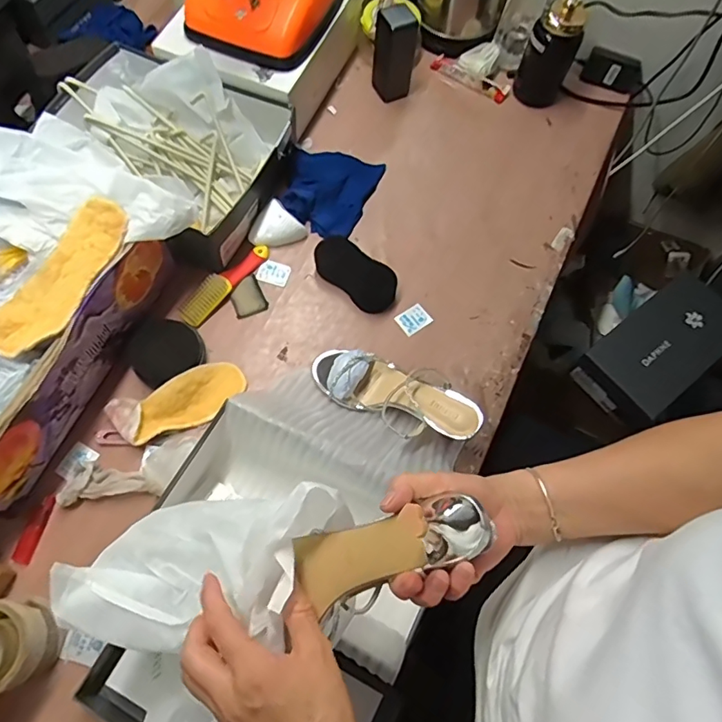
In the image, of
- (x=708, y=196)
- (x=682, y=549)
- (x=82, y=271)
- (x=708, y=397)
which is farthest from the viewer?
(x=708, y=397)

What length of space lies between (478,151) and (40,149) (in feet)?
2.071

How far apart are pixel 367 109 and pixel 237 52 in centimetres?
23.0

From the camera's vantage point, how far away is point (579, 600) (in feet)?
1.163

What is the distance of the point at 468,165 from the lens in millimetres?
839

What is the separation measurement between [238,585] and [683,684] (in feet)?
0.930

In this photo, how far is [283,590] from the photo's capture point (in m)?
0.345

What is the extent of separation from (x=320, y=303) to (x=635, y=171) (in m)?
0.729

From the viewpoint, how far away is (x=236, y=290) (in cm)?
71.6

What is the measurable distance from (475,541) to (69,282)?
49.9cm

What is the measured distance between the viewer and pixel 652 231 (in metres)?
1.148

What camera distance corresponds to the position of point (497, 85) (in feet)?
2.943

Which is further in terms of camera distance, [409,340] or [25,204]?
[409,340]

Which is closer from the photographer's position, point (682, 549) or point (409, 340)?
point (682, 549)

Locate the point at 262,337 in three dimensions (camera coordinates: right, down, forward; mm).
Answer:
(-140, -33, 713)

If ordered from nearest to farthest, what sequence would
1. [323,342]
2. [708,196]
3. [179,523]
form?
[179,523], [323,342], [708,196]

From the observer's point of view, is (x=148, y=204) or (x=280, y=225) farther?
(x=280, y=225)

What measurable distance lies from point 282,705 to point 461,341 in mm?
519

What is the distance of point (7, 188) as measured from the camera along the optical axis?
0.553 metres

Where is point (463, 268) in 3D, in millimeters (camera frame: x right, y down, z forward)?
(154, -139, 774)

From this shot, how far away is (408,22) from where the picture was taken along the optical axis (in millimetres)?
765

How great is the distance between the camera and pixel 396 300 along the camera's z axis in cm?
74.3

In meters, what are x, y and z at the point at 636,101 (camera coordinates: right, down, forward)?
(0.484, -0.456, 0.923)
